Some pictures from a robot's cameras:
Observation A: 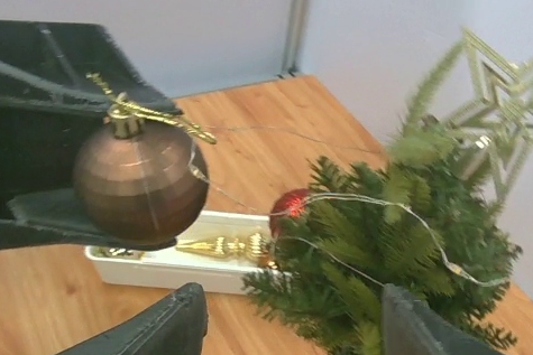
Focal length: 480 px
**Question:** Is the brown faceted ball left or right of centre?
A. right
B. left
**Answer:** B

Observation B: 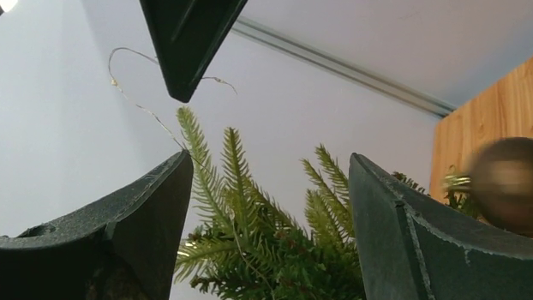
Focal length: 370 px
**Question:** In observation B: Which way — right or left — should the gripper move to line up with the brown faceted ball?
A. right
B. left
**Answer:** A

